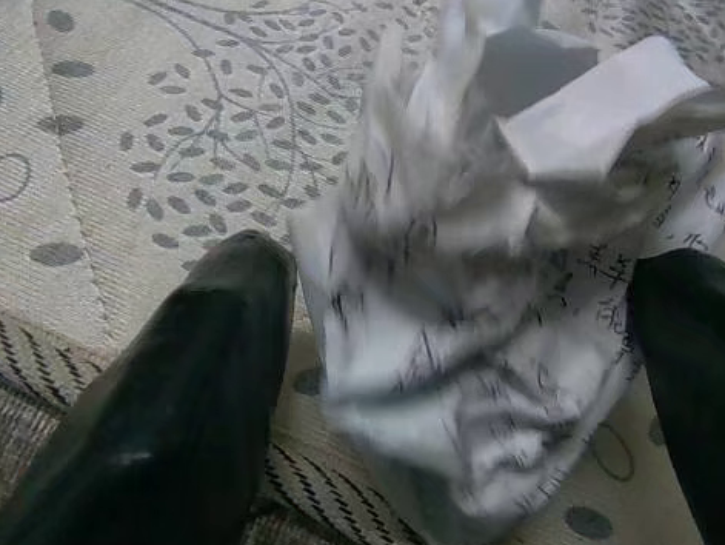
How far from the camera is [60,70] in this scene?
14.3 cm

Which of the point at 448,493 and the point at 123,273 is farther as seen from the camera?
the point at 123,273

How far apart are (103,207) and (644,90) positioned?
0.331 feet

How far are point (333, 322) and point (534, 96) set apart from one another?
4.0 centimetres

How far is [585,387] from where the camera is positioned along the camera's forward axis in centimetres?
9.0

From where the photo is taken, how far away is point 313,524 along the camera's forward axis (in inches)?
4.06

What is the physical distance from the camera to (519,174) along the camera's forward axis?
7.3 cm

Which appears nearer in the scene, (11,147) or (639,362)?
(639,362)

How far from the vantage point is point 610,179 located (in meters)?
0.076

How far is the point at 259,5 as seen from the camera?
0.166 meters

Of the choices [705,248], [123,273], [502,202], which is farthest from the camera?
[123,273]

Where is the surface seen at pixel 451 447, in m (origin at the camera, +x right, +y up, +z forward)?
(0.012, -0.023, 0.083)

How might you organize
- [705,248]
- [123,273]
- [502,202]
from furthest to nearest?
[123,273] → [705,248] → [502,202]

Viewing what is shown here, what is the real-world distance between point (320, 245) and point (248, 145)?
0.200 feet

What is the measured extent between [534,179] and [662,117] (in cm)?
1.8

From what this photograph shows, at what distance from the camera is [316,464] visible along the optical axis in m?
0.107

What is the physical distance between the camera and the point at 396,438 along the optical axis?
0.083 m

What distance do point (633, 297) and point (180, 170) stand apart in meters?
0.093

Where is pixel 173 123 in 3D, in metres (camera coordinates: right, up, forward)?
(-0.042, 0.033, 0.141)

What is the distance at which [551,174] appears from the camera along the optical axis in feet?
0.233

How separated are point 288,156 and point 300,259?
0.056m

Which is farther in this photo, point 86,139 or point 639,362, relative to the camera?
point 86,139

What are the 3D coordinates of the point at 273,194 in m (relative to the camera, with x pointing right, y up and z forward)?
(-0.019, 0.017, 0.136)
